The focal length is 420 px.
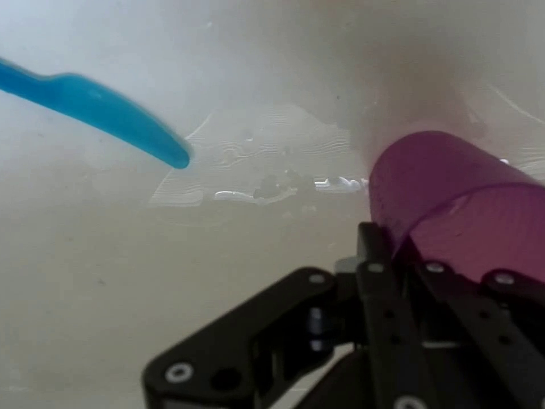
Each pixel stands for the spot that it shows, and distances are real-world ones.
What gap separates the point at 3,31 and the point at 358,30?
0.172 metres

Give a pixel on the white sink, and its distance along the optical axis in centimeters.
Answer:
(135, 296), 28.9 centimeters

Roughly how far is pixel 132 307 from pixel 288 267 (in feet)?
0.373

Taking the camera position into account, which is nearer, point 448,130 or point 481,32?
point 481,32

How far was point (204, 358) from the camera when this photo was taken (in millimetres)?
90

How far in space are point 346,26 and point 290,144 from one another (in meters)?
0.065

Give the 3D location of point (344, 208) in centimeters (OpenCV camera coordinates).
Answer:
(4.2, 0.2, 24.0)

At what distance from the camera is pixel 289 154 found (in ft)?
0.747

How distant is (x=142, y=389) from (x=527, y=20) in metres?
0.209

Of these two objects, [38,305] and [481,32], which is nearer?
[481,32]

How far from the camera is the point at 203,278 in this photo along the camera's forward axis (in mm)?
276

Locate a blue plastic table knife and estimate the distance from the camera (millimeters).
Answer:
[96,108], 225 millimeters

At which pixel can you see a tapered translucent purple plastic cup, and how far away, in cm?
(431,171), 15.4 cm

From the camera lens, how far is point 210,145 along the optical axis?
231 millimetres

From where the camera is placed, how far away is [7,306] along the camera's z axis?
0.304 metres

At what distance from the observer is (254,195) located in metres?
0.243

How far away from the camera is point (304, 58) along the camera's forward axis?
202 mm

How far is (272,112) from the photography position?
218 millimetres

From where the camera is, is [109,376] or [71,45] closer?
[71,45]

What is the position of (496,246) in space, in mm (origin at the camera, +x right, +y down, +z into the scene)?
(102, 19, 182)
